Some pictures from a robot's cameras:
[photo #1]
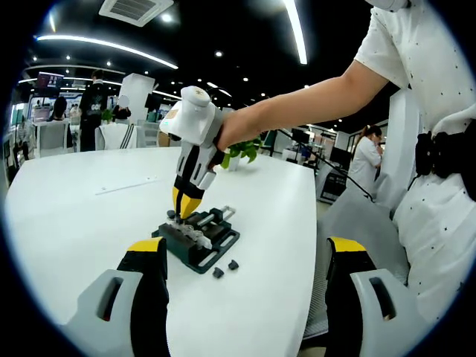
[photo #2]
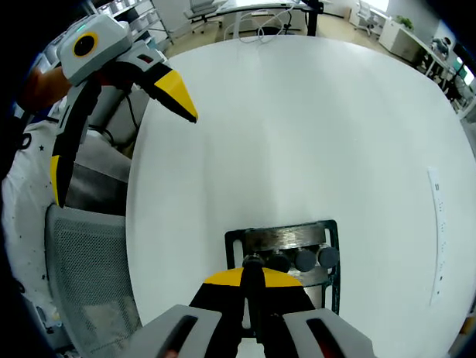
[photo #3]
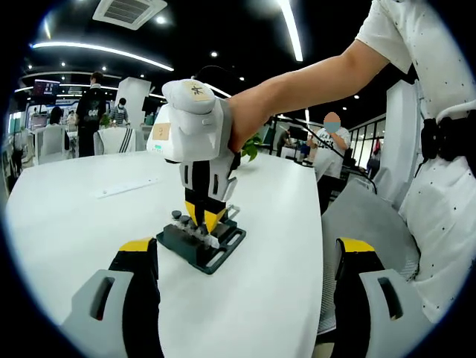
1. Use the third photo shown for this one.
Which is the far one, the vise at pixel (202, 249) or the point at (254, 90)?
The vise at pixel (202, 249)
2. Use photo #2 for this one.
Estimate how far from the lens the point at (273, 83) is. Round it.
0.3 m
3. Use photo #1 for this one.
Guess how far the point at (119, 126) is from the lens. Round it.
0.9 m
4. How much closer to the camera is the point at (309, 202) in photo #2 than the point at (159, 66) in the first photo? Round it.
3.2 m
